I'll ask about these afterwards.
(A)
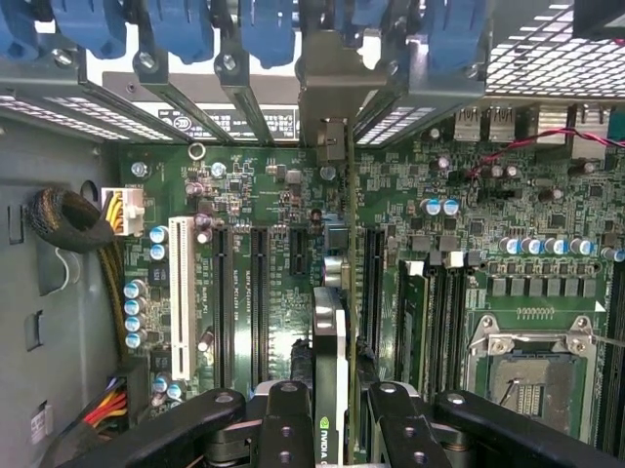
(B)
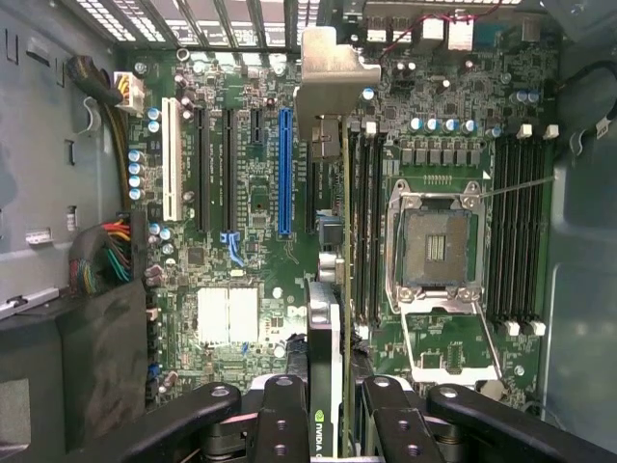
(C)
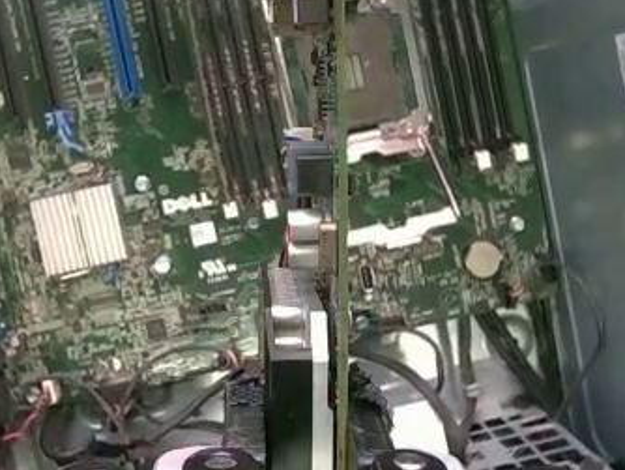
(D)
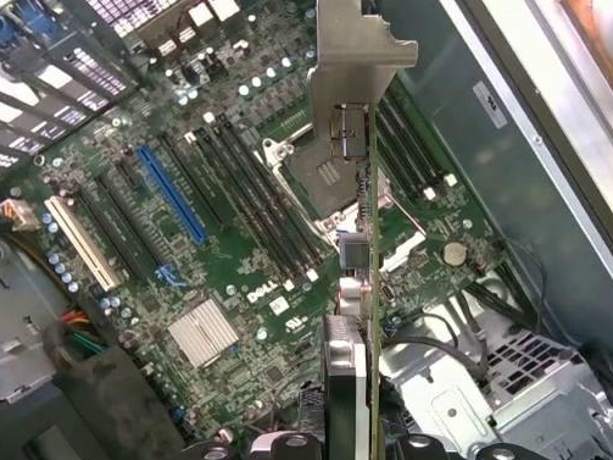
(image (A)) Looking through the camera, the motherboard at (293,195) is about 20.7 centimetres away.
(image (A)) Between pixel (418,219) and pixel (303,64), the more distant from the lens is pixel (418,219).
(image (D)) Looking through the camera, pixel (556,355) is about 33.6 centimetres away.
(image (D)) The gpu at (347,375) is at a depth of 12.9 centimetres.
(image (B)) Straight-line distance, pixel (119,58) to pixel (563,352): 39.1 centimetres.
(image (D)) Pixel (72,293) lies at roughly 39.7 centimetres from the camera.
